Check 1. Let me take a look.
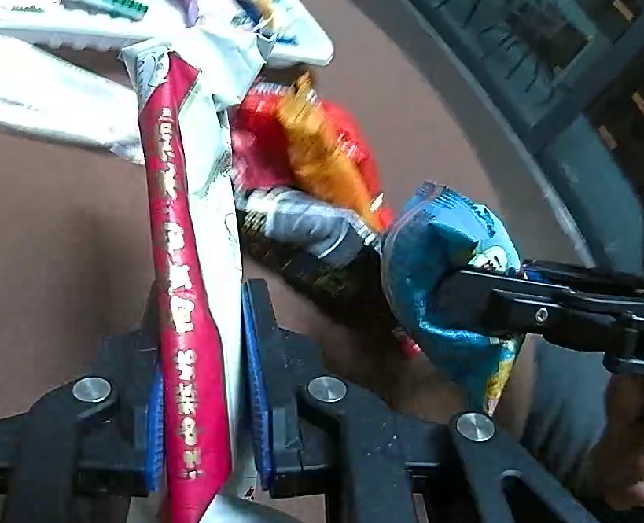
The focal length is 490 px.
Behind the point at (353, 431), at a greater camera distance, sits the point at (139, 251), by five inches.
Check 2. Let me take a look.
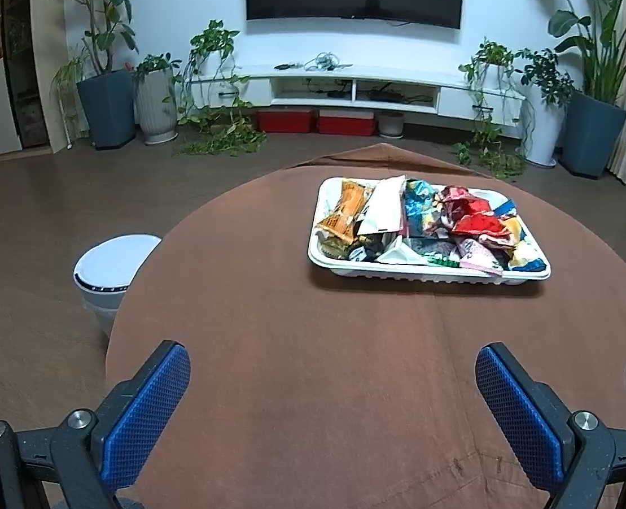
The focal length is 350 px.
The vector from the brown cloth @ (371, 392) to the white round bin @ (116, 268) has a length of twenty-five inches.
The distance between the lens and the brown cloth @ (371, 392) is eleven inches.
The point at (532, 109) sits sixty-eight inches from the camera.
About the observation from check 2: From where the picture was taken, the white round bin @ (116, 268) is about twenty-seven inches away.
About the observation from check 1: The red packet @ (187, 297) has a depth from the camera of three inches.
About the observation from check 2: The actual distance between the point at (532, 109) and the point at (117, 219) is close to ninety-five inches.
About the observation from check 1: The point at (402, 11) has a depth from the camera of ninety-four inches.
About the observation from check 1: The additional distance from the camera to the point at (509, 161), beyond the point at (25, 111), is seventy-eight inches.
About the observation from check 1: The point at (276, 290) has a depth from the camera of nine inches.
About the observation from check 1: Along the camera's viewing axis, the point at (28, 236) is seven inches out.
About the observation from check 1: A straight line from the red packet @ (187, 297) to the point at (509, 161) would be ninety-two inches long.
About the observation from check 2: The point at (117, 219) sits fifty-six inches from the camera.
